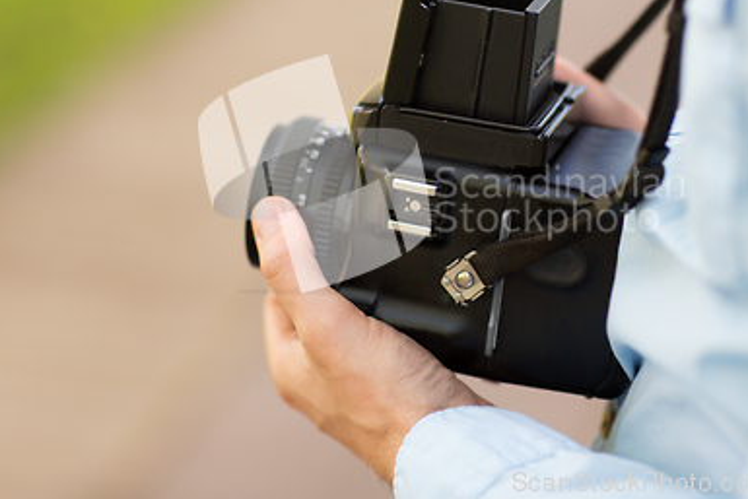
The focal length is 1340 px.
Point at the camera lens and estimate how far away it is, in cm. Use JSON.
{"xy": [311, 185], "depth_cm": 56.8}
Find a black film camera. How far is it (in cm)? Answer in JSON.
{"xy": [465, 187], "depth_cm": 53.7}
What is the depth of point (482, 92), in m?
0.54
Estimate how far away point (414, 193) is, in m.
0.54
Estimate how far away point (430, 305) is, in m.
0.56
